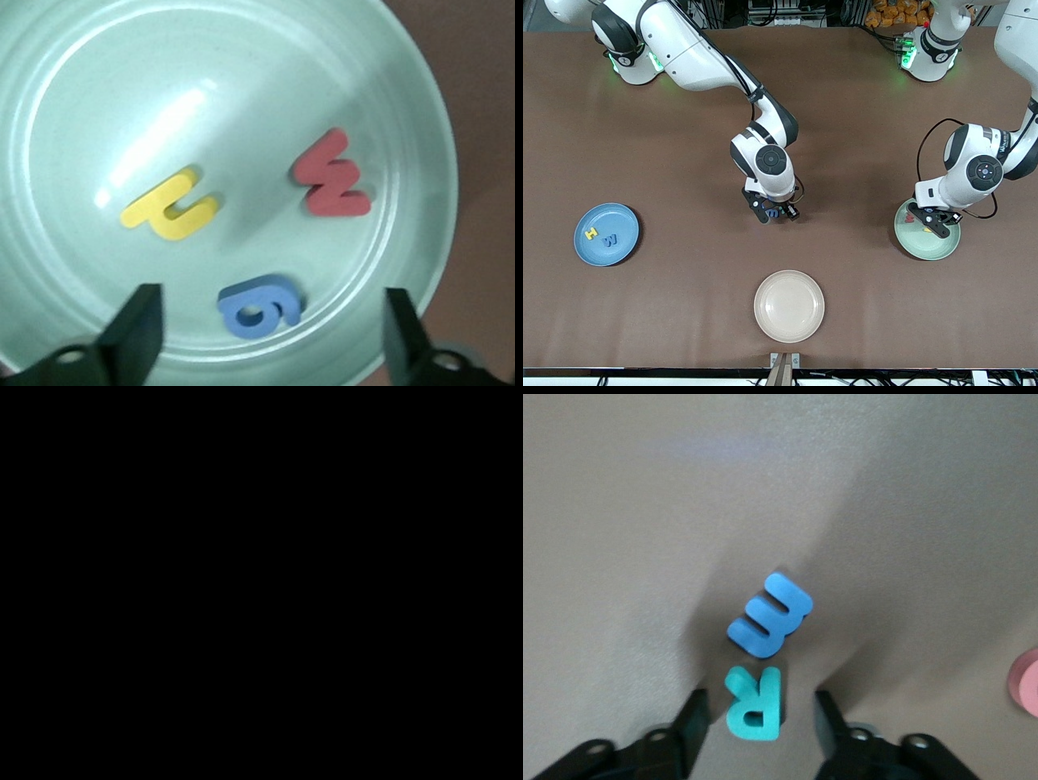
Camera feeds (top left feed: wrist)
The overall length of the blue foam g-like letter seen at [262, 306] works out to 3.5 cm.
The width across the blue foam g-like letter seen at [262, 306] works out to 2.5 cm.
